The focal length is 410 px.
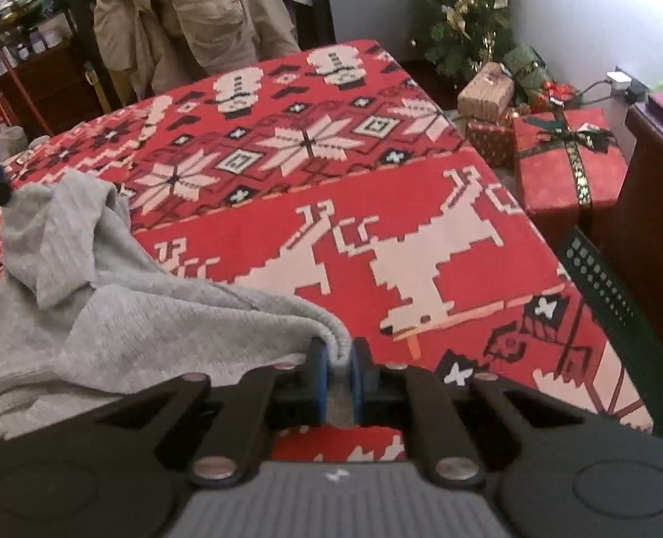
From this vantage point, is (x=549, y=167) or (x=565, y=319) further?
(x=549, y=167)

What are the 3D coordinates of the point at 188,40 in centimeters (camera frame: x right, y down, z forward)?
(-36.5, -57.3, 89.1)

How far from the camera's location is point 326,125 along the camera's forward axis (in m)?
0.363

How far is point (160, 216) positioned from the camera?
319 millimetres

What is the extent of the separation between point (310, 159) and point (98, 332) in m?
0.219

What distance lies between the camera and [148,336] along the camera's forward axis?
175 mm

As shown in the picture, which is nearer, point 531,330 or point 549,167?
point 531,330

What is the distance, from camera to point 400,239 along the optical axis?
0.259 meters

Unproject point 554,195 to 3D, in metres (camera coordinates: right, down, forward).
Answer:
(0.390, -0.126, 0.644)

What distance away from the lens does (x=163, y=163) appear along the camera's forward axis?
14.75 inches

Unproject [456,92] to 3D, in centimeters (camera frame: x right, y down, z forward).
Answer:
(43.3, -60.8, 129.8)

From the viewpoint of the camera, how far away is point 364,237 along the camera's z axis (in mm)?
266

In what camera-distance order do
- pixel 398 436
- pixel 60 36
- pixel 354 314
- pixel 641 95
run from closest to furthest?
1. pixel 398 436
2. pixel 354 314
3. pixel 641 95
4. pixel 60 36

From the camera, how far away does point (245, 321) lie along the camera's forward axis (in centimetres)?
16.7

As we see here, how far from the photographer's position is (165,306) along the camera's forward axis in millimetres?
176

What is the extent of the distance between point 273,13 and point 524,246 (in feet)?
3.220

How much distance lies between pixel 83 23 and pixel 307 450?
1693mm

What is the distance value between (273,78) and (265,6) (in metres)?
0.629

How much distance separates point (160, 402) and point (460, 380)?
154 mm

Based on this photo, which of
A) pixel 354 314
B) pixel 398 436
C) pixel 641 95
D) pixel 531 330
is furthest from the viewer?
pixel 641 95

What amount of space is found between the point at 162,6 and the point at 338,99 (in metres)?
0.842

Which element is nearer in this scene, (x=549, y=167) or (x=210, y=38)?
(x=549, y=167)

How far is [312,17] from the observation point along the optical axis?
130.3 centimetres
